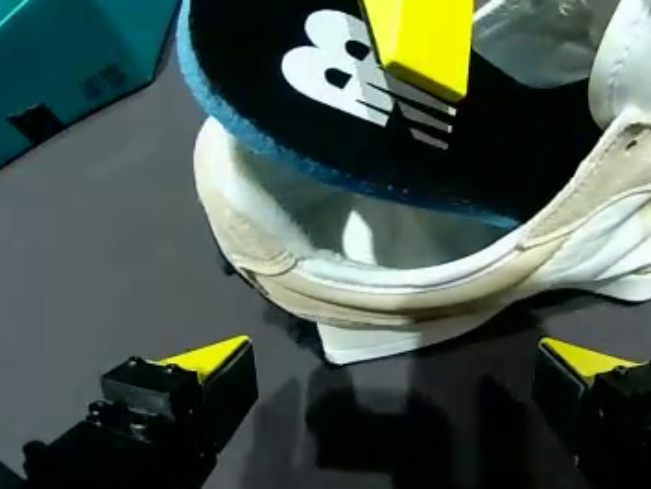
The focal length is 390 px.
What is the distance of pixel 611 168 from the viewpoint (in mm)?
76

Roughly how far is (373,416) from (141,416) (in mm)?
127

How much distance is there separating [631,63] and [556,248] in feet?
0.18

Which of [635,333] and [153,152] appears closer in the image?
[635,333]

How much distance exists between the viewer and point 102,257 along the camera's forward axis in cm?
25.2

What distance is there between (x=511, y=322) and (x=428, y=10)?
0.488ft

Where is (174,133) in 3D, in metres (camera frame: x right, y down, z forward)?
(-0.118, -0.079, 0.274)

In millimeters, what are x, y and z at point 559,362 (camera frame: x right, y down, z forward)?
(58, 32, 84)

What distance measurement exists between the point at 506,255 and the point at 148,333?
0.21 m

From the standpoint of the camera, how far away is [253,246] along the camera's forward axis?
4.23 inches

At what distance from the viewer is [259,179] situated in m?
0.10

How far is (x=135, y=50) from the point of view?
0.28m

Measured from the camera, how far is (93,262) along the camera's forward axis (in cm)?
25.3

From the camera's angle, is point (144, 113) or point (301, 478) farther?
point (144, 113)

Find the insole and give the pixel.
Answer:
[319,87]

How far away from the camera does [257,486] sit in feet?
0.56

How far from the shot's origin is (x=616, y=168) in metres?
0.08

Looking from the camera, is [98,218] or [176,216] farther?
[98,218]
